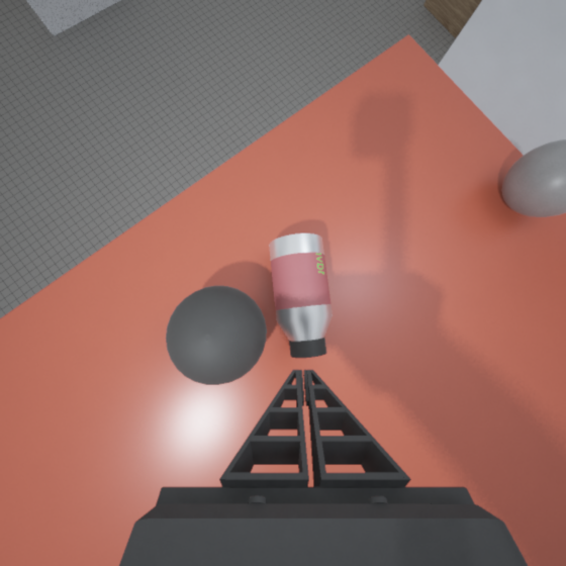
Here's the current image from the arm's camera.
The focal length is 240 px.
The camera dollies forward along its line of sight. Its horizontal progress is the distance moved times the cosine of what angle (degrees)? 81°
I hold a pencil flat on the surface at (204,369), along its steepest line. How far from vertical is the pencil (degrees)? 55°
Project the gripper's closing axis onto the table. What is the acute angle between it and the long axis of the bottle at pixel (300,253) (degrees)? 84°
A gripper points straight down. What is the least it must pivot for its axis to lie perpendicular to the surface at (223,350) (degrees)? 21°
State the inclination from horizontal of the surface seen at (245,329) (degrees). 38°
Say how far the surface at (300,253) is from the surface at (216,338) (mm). 87 millimeters
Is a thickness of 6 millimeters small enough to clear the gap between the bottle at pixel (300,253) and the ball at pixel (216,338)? yes
